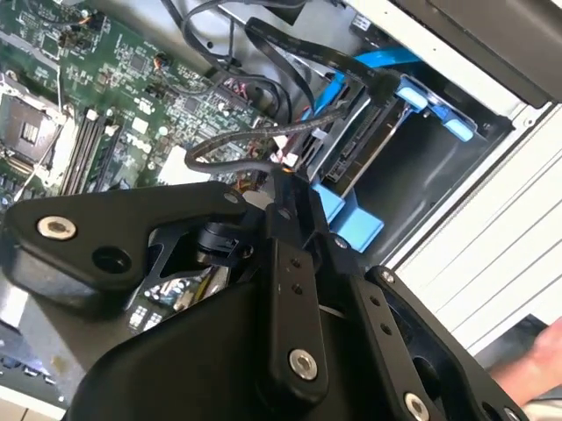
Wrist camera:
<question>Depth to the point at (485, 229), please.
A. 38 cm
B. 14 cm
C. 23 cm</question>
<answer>A</answer>
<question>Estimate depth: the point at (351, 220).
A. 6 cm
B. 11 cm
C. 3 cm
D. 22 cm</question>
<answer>D</answer>
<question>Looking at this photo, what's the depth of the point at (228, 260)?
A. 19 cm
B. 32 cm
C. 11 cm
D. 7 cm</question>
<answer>C</answer>
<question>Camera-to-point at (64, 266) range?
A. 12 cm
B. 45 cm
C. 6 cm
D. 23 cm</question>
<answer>C</answer>
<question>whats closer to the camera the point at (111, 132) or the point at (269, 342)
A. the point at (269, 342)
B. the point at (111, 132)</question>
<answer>A</answer>
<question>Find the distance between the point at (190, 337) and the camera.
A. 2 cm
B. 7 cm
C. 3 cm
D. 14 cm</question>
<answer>B</answer>
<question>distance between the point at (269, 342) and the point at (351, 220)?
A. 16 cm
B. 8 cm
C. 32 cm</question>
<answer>A</answer>
